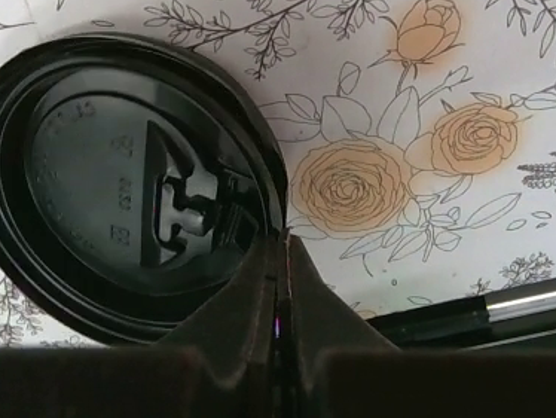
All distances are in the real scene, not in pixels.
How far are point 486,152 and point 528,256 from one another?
0.051 metres

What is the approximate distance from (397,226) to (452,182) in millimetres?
25

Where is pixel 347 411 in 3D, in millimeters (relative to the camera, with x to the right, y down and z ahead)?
(4, 11, 33)

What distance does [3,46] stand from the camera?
160 mm

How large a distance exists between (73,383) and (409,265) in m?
0.188

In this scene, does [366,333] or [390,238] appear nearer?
[366,333]

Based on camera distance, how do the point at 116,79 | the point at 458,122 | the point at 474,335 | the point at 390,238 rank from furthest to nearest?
the point at 474,335 > the point at 390,238 > the point at 458,122 > the point at 116,79

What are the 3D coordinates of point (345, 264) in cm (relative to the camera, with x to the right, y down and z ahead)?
(2.4, 2.0, 21.2)

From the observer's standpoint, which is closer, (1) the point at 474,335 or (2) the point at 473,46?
(2) the point at 473,46

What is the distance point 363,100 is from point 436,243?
0.064 m

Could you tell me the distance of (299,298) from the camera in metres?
0.100

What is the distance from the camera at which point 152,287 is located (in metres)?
0.182

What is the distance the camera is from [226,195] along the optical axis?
0.518ft

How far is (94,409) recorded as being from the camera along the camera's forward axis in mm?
33

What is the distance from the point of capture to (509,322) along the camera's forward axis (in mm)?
236

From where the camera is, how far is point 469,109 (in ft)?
0.558

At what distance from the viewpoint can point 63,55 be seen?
14.5cm

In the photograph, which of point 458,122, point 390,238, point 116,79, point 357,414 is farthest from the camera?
point 390,238

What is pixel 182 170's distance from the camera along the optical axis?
0.159 meters

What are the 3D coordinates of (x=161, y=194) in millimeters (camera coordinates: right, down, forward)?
(-33, -4, 164)

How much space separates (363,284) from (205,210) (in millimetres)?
81

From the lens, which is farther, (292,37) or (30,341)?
(30,341)

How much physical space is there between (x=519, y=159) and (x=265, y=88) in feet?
0.273
